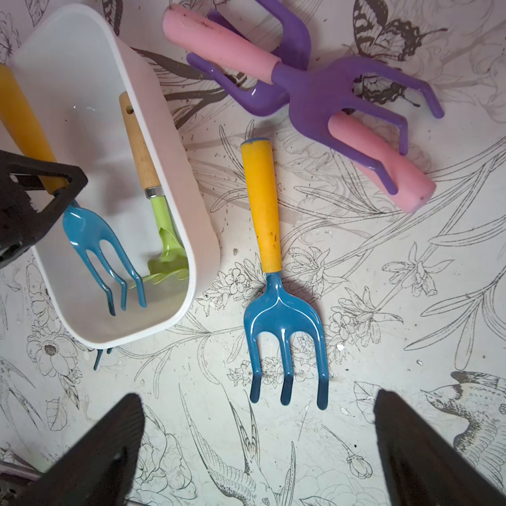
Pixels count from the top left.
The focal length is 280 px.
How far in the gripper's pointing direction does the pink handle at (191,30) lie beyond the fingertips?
It's 0.198 m.
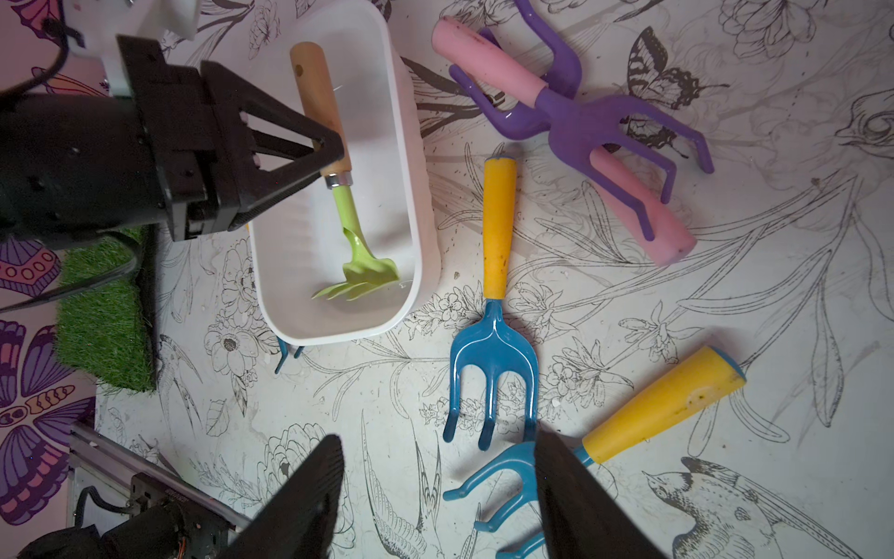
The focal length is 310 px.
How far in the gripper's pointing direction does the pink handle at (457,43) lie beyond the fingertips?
It's 0.222 m.
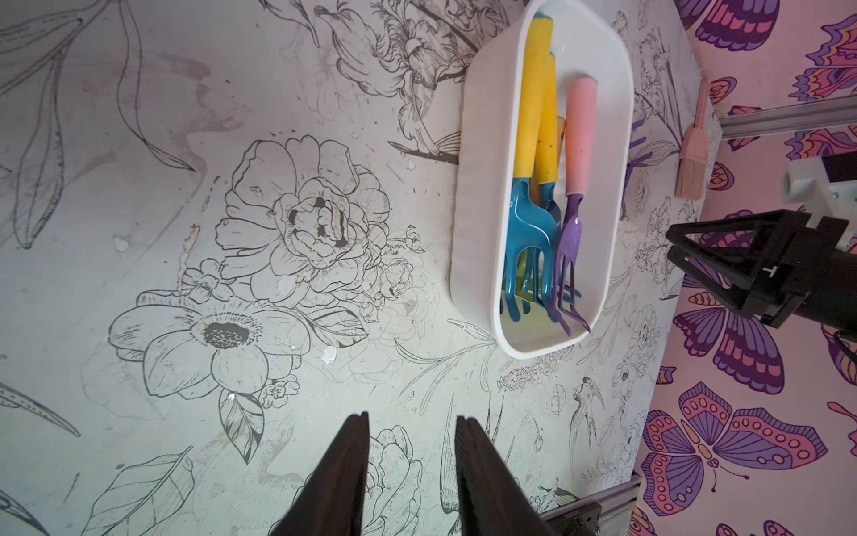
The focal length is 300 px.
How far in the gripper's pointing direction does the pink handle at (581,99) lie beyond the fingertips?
It's 0.246 m.
